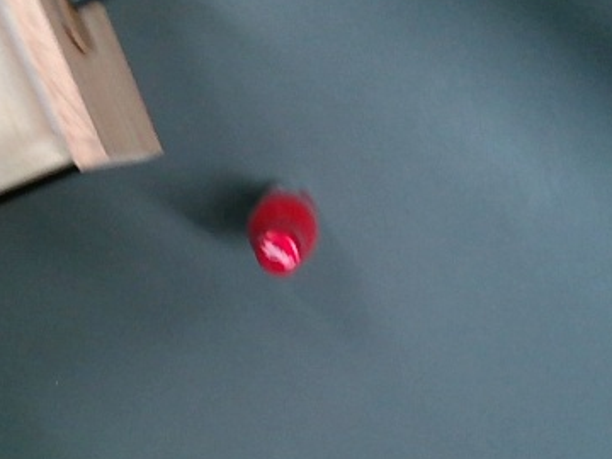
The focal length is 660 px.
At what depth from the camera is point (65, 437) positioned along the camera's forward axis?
0.643 metres

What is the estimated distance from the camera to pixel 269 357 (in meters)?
0.629

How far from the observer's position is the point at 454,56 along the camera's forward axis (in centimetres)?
58.1

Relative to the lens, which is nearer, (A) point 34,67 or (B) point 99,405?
(A) point 34,67

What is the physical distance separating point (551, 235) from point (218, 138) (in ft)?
1.024

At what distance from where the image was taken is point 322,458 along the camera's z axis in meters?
0.649

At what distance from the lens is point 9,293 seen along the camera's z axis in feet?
2.013

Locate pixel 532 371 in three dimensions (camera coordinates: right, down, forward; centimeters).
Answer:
(21.5, 13.6, 63.4)

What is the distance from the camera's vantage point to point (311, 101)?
0.585 m

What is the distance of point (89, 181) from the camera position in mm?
595

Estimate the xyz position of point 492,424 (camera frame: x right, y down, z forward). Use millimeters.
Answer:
(181, 191, 644)

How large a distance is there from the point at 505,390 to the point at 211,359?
0.285 m

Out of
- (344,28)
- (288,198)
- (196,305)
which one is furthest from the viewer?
(196,305)

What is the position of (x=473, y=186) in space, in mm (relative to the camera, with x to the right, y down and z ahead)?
(147, -37, 601)

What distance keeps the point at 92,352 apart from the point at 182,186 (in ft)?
0.625

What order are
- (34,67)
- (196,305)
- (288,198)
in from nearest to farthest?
1. (34,67)
2. (288,198)
3. (196,305)

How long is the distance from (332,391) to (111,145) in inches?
15.93

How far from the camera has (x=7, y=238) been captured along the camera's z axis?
1.982 feet

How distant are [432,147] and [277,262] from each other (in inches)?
9.29

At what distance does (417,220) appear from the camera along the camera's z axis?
23.85 inches

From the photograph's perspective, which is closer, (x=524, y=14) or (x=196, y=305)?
(x=524, y=14)

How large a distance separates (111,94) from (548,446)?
53.8 centimetres

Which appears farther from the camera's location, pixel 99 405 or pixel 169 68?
pixel 99 405
